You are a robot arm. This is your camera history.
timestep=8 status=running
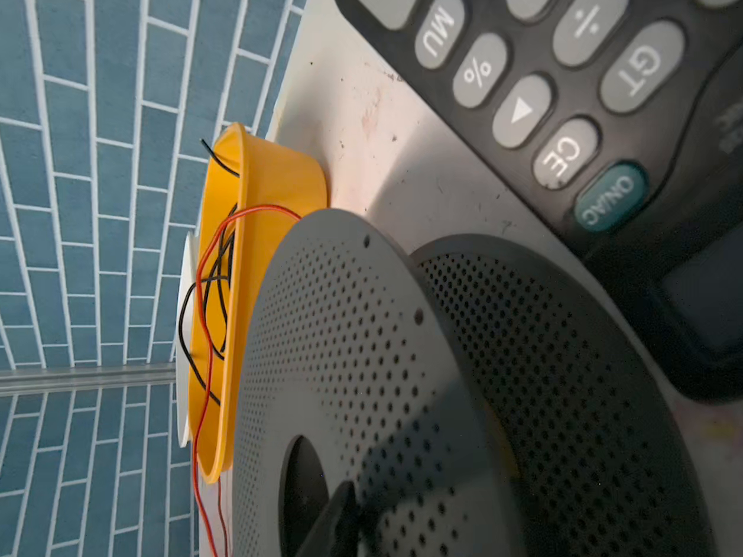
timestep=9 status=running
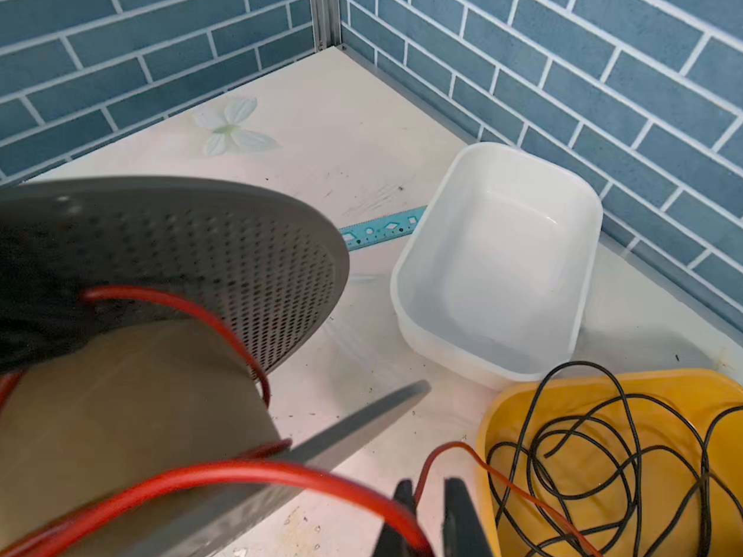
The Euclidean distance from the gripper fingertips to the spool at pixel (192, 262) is 0.084 m.
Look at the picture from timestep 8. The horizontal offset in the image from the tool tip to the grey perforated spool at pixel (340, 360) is 0.023 m to the left.
